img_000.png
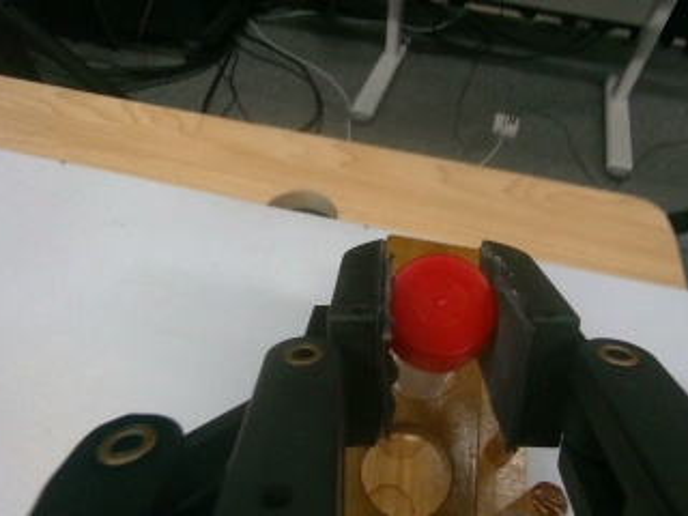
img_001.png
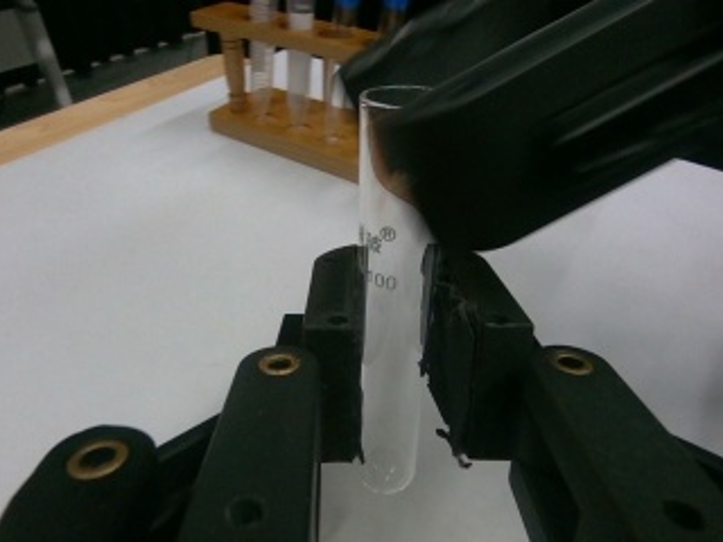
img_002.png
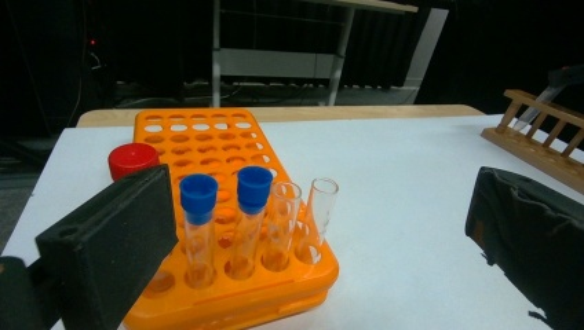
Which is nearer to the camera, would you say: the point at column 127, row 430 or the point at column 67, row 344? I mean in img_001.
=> point at column 127, row 430
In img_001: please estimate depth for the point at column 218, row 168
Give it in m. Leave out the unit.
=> 0.339
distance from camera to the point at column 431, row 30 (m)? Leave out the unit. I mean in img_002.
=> 2.510
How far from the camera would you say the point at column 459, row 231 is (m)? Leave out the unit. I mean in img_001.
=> 0.078
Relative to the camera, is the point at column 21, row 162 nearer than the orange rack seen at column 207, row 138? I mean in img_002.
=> Nope
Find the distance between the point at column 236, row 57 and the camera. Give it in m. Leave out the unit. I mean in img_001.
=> 0.344
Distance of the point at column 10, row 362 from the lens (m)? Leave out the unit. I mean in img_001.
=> 0.212
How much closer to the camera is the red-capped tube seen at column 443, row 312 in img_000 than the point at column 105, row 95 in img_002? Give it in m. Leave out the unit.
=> 1.474
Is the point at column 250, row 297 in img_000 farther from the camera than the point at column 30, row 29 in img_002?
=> Nope
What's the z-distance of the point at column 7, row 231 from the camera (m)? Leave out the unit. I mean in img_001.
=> 0.278
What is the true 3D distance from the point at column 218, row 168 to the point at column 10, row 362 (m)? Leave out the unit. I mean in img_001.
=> 0.178
